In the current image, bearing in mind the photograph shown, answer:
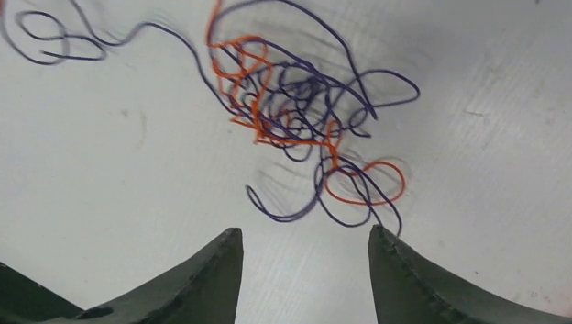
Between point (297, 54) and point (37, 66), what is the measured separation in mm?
214

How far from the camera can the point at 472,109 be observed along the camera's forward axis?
231 mm

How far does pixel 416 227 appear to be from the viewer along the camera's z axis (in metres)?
0.267

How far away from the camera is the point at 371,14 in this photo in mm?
233

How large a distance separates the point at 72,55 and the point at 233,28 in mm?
135

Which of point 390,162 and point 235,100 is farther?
point 235,100

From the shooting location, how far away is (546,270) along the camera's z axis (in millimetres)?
247

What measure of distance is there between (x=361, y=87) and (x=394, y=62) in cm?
2.5

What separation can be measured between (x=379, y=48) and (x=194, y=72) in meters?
0.127

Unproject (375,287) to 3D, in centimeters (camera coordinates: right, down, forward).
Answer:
(3.1, 4.3, 13.1)

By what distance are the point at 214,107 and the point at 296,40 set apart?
0.076 meters

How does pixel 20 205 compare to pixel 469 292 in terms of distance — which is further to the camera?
pixel 20 205

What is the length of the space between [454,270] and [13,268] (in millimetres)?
440

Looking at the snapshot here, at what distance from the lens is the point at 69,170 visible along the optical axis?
1.156 feet

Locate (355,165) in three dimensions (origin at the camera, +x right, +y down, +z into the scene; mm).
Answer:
(47, 3, 267)

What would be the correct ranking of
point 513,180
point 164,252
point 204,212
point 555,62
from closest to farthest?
point 555,62 < point 513,180 < point 204,212 < point 164,252

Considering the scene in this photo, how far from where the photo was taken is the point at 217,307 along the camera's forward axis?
0.339ft

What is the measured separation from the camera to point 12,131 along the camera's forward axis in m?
0.358

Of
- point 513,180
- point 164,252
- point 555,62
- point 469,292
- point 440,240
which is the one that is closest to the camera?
point 469,292

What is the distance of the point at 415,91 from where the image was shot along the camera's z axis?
0.239 meters

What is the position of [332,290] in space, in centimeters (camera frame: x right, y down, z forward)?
(3.7, 10.2, 30.8)

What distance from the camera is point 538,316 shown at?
6.3cm
